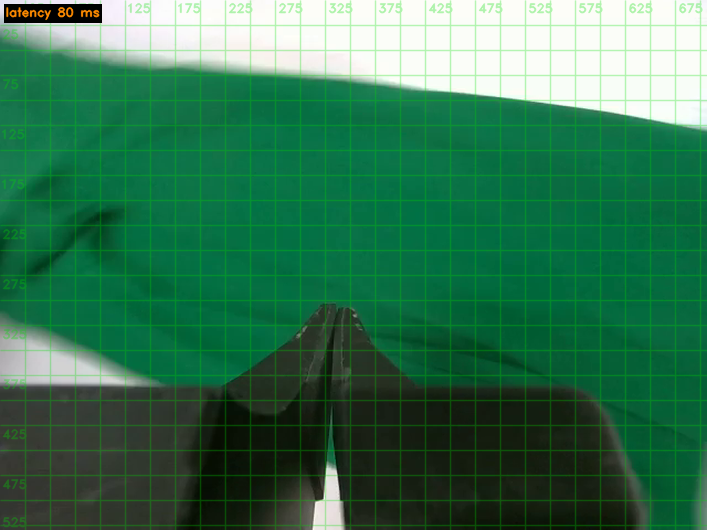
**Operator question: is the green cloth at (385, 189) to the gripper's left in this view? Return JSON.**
{"value": false}

